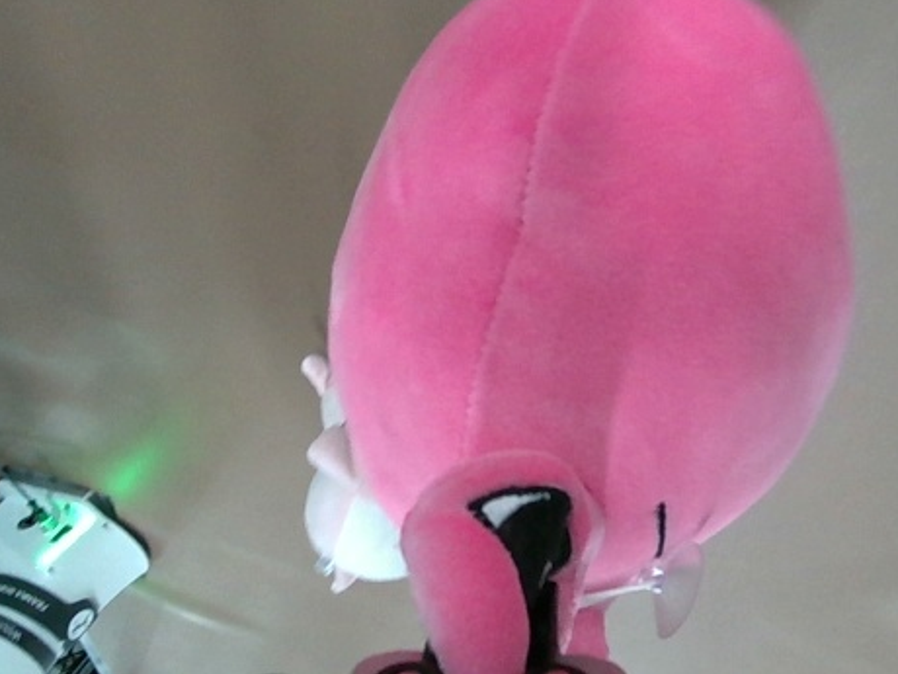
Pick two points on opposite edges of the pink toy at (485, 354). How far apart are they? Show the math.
Physical size ≈ 11.2 cm
Edges: (334, 279), (762, 493)
Size in the image = sqrt((762 - 334)^2 + (493 - 279)^2) = 479 px
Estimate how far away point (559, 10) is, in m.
0.16
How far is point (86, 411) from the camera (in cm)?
82.6
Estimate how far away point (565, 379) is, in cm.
15.0
